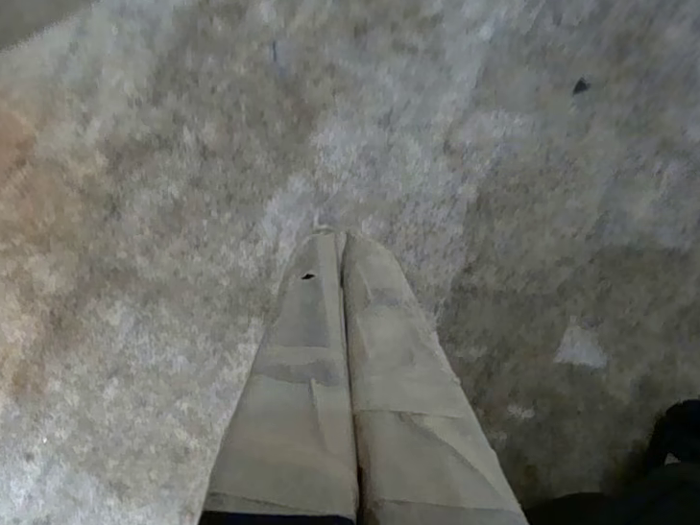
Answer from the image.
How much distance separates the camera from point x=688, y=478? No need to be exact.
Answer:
about 36cm
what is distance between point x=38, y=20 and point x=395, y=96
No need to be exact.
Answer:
about 30cm
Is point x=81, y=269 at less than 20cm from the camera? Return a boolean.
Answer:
false
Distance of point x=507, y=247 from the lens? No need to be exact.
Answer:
about 54cm
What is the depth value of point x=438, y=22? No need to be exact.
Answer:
about 52cm
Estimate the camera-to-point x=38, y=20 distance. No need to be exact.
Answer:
about 49cm
